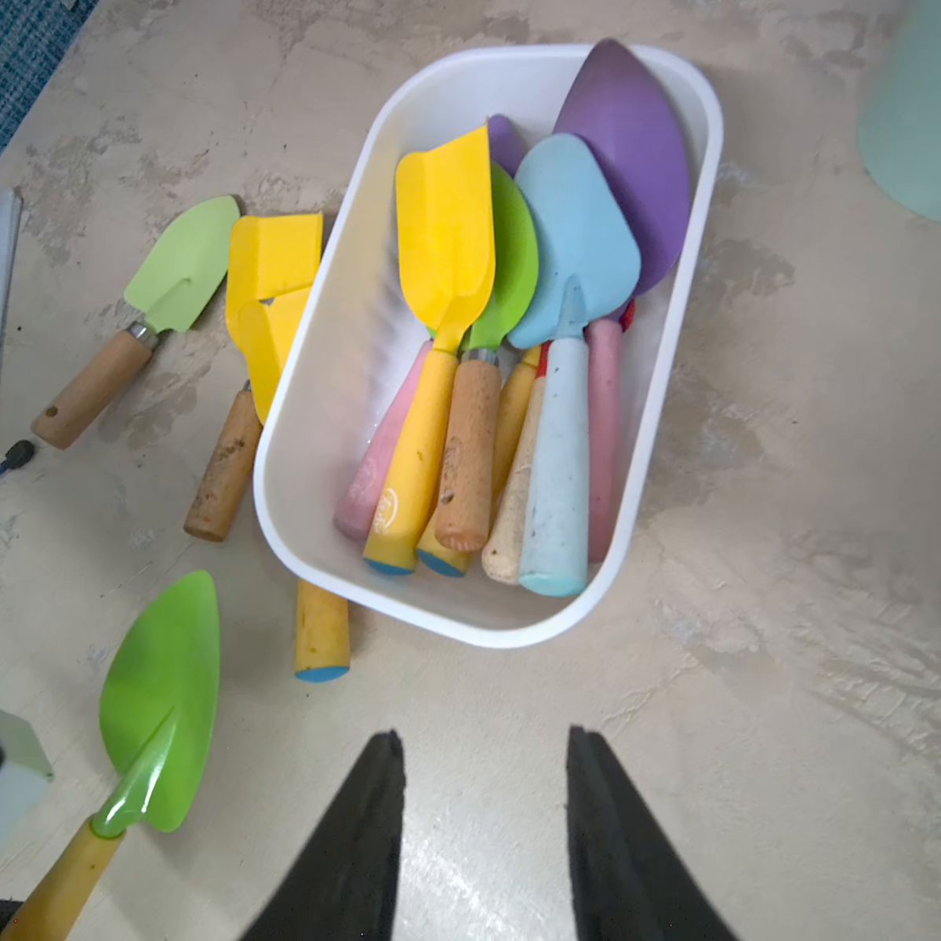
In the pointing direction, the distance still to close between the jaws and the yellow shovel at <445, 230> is 8.8 inches.
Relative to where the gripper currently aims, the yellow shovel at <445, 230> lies 0.8 inches left and 2.7 inches up.
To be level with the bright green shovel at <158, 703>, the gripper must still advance 3.7 inches.
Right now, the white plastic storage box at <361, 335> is 8.6 inches from the gripper tips.
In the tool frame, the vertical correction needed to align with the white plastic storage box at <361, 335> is 0.9 inches up.
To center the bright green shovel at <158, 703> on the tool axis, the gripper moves 5.4 inches left and 3.8 inches down.
